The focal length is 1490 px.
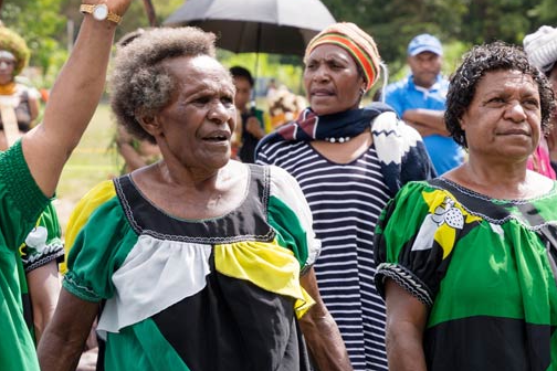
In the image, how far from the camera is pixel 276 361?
3820 millimetres

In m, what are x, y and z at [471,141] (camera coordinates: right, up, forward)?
(0.55, 0.12, 4.37)

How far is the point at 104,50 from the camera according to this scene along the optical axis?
3.46 m

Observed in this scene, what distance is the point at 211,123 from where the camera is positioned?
395 centimetres

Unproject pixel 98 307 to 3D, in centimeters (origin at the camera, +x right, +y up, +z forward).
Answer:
(-48, -32, 394)

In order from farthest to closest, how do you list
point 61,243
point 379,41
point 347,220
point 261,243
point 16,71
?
point 379,41, point 16,71, point 347,220, point 61,243, point 261,243

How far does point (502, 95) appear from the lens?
4.31m

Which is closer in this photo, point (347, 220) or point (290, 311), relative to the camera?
point (290, 311)

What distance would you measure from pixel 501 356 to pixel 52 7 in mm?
29624

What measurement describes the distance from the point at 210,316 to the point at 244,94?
645 cm

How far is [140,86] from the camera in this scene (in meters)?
4.03

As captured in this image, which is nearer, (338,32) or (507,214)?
(507,214)

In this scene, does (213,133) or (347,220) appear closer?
(213,133)

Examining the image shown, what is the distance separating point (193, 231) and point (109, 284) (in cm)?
27

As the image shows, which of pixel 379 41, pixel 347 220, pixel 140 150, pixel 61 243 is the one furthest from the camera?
pixel 379 41

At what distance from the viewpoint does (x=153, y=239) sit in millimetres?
3865

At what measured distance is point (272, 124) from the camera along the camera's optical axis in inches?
537

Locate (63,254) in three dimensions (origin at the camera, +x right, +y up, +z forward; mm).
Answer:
(-665, -213, 4574)

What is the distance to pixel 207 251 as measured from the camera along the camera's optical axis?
385 centimetres

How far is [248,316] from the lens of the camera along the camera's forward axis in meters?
3.81

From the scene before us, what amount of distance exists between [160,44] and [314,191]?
66.4 inches

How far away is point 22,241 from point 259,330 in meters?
0.65

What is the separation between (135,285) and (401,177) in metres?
2.07
